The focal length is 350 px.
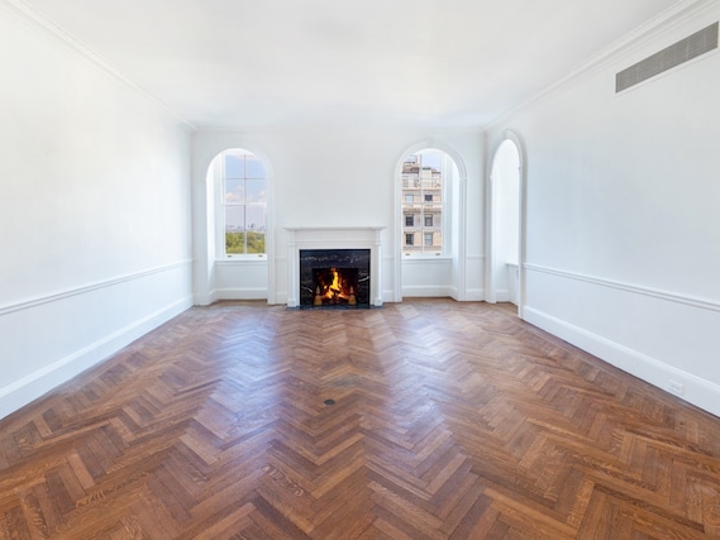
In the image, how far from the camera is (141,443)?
6.90ft

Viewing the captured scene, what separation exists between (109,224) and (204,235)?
2.24 meters

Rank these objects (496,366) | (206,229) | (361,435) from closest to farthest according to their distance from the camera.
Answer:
(361,435)
(496,366)
(206,229)

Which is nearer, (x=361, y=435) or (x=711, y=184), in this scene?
(x=361, y=435)

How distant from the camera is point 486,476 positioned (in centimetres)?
188

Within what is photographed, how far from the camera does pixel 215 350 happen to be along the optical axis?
12.4ft

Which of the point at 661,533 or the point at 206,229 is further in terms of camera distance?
the point at 206,229

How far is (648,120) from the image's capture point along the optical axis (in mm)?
3128

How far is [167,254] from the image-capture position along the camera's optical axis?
501cm

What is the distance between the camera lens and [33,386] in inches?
106

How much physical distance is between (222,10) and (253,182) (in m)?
3.90

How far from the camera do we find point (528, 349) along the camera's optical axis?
3.92 metres

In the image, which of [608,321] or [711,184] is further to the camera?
[608,321]

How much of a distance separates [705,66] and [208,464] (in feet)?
14.1

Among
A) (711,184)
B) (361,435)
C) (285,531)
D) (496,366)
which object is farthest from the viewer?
(496,366)

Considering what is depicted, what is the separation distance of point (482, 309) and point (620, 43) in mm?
3716

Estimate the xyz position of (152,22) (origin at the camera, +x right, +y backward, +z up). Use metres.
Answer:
(-1.71, -2.83, 2.03)

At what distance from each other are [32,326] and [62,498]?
5.57 ft

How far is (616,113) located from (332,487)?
4.02 meters

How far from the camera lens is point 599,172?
3.68m

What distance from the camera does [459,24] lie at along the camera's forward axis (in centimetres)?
298

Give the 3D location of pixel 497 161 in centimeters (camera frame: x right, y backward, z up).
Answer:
(230, -601, 182)

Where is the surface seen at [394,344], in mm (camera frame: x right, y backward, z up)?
(383, -4057, -856)
